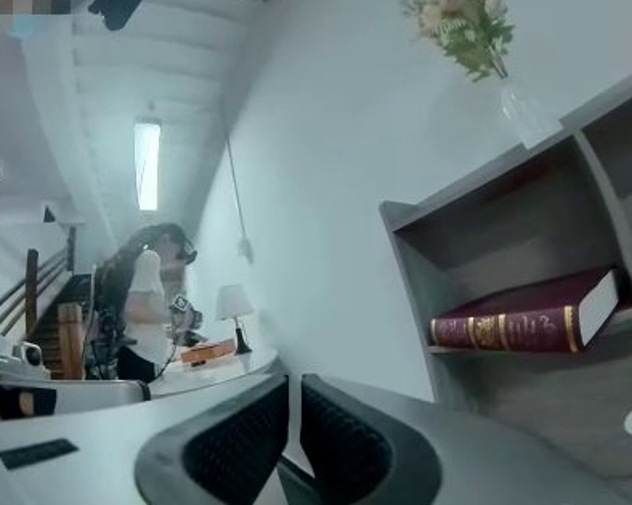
Question: What's farther from the viewpoint: pixel column 392, row 319 or the book at column 517, row 327?
Answer: Pixel column 392, row 319.

Question: Which sits closer to the camera, pixel column 374, row 321 or pixel column 308, row 241, in this frame?
Answer: Pixel column 374, row 321.

Question: How far does the camera sit from pixel column 238, row 268?
Answer: 150.7 centimeters.

Question: What is the distance between the camera and pixel column 292, row 270?
Answer: 99.7 centimeters.

Question: in the picture how much farther away pixel column 159, row 52 is than pixel column 310, row 135
Answer: 41.7 centimeters.

